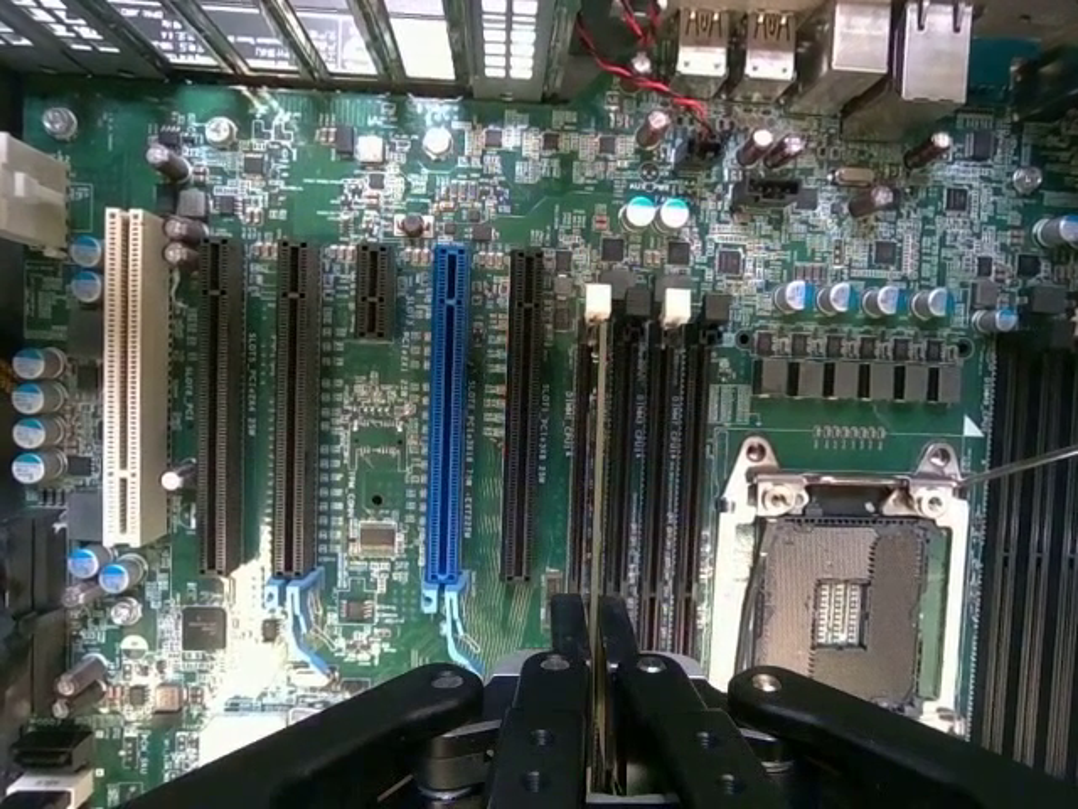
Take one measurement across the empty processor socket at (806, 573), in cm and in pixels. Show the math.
Actual span ≈ 7.6 cm
Opposite edges: (716, 569), (963, 582)
Span in the image = sqrt((963 - 716)^2 + (582 - 569)^2) = 247 px
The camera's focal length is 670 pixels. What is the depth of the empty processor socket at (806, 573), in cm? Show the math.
Depth = focal length * actual span / span in the image = 670 * 7.6 / 247 = 20.6 cm
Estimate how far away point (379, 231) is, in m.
0.183
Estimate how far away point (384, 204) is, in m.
0.183
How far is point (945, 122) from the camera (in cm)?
18.9
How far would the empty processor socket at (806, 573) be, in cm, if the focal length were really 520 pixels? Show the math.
Depth = focal length * actual span / span in the image = 520 * 7.6 / 247 = 16.0 cm
